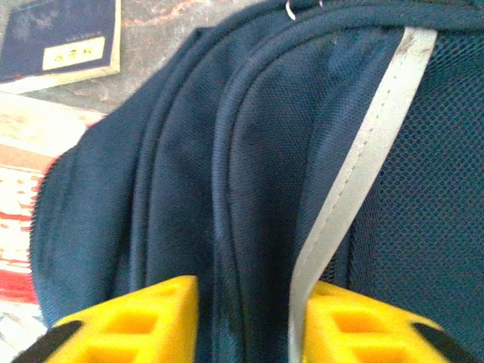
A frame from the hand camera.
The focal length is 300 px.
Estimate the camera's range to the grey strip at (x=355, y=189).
0.073 m.
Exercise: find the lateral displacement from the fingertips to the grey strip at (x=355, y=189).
Right: 0.027 m.
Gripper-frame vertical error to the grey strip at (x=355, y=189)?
Up: 0.038 m.
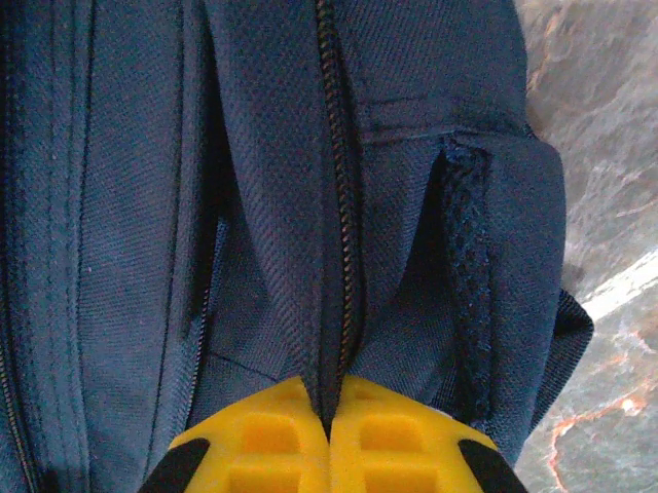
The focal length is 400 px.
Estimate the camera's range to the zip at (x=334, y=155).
0.087 m.
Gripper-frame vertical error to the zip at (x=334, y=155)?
Up: 0.051 m.
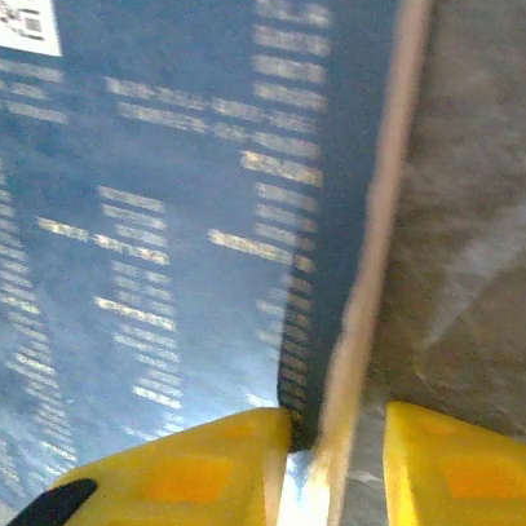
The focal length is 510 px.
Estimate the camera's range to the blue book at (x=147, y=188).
0.090 m.
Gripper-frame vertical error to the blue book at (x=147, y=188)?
Up: 0.041 m.
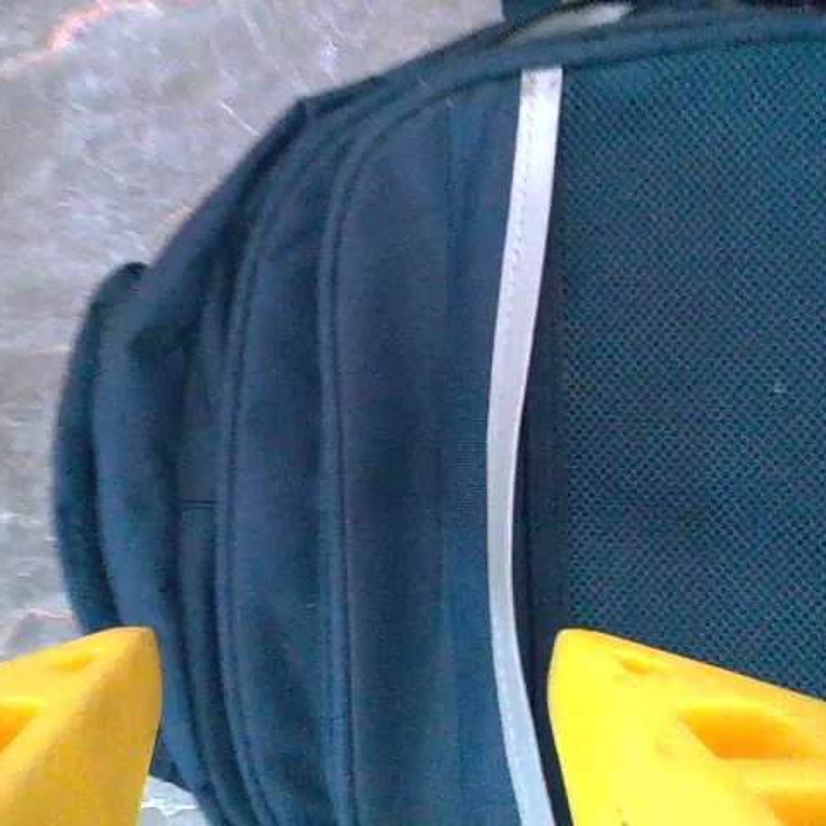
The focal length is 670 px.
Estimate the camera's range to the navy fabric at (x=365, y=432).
0.172 m.
